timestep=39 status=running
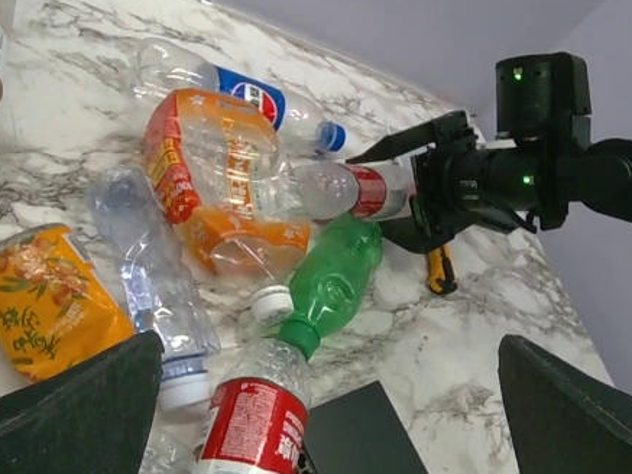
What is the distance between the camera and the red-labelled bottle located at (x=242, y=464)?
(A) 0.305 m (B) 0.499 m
(A)
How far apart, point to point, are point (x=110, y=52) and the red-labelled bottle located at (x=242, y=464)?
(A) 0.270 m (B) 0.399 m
(B)
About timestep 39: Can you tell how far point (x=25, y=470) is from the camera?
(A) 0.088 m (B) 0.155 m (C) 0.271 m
(A)
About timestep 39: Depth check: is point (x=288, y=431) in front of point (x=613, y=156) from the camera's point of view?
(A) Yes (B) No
(A)
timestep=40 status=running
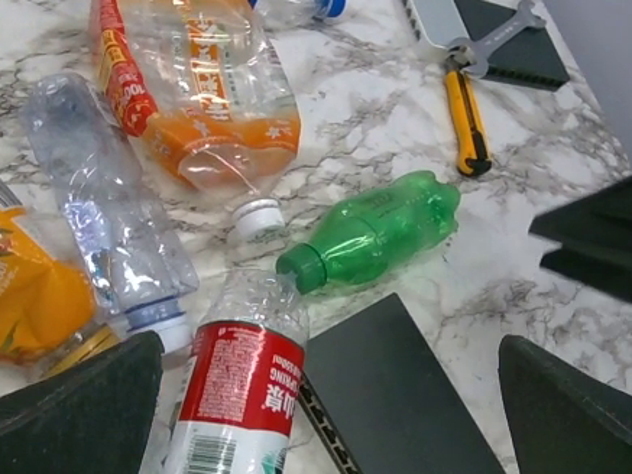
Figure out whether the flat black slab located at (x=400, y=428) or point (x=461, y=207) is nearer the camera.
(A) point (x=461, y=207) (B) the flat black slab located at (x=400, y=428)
(B)
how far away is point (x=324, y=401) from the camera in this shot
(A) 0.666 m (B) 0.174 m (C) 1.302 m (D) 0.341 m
(D)
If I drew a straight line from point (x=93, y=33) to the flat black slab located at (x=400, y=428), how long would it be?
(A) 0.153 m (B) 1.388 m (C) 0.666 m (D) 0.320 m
(D)
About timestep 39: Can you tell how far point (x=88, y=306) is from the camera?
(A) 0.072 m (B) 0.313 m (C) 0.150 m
(B)
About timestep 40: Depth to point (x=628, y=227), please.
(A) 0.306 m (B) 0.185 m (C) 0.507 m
(A)
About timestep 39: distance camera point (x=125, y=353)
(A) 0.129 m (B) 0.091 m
(A)
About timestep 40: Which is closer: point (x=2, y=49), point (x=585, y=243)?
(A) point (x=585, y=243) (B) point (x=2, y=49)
(A)
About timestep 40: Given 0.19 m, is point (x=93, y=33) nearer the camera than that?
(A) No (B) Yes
(A)
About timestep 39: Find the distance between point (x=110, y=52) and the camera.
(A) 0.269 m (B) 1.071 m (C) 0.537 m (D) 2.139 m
(C)
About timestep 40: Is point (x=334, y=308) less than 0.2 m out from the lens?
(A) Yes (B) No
(B)
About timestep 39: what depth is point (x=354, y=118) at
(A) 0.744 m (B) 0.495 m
(A)
